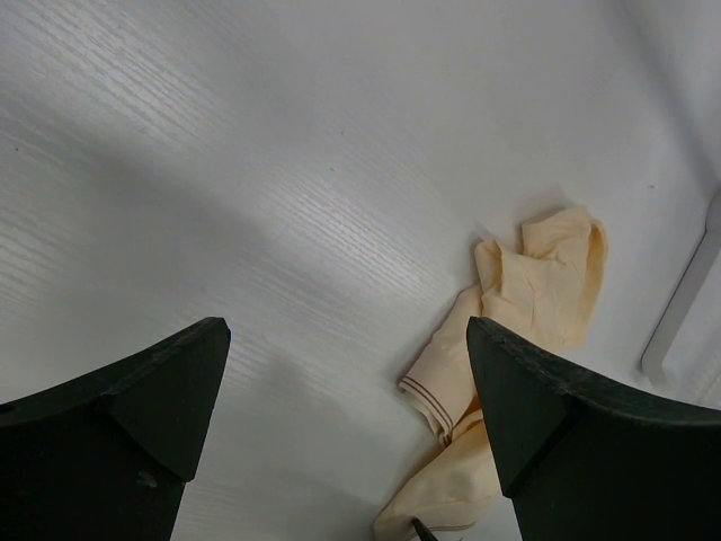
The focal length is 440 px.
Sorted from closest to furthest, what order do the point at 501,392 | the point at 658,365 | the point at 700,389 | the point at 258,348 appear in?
the point at 501,392, the point at 258,348, the point at 658,365, the point at 700,389

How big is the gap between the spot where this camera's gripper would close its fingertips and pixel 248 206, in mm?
102

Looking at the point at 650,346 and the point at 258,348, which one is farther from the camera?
the point at 650,346

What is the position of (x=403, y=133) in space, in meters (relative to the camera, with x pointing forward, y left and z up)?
(0.249, -0.023, 0.081)

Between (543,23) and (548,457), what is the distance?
280 millimetres

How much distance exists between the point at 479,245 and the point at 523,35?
132 millimetres

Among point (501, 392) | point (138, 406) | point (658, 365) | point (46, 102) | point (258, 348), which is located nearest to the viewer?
point (138, 406)

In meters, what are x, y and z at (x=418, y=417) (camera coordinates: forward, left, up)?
(0.313, -0.039, -0.100)

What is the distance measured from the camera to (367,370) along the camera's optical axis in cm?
28.2

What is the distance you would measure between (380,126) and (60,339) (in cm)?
18.9

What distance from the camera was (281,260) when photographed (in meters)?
0.24

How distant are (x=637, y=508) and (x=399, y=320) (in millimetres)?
220

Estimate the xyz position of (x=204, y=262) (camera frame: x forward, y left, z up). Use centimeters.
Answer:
(21.8, 7.9, 0.7)

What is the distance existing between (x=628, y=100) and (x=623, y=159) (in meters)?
0.04

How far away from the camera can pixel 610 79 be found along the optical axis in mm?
313

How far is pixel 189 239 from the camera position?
0.696ft

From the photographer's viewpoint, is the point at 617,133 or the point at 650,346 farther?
the point at 650,346

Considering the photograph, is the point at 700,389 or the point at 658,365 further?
the point at 700,389

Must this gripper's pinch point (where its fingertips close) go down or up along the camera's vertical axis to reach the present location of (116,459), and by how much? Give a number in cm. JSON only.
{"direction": "down", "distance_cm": 1.9}

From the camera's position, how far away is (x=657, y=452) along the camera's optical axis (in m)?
0.06

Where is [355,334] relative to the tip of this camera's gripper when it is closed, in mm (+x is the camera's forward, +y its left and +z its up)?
(120, -1, -19)

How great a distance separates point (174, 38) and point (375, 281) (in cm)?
15.9

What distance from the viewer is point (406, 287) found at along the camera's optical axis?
0.28 m

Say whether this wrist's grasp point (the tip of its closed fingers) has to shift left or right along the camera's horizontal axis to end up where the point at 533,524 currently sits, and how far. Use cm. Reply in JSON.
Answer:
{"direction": "right", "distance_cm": 4.3}

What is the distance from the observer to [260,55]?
0.673ft

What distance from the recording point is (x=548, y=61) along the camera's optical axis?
283 millimetres

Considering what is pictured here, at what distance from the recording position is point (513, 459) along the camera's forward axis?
10.8 centimetres
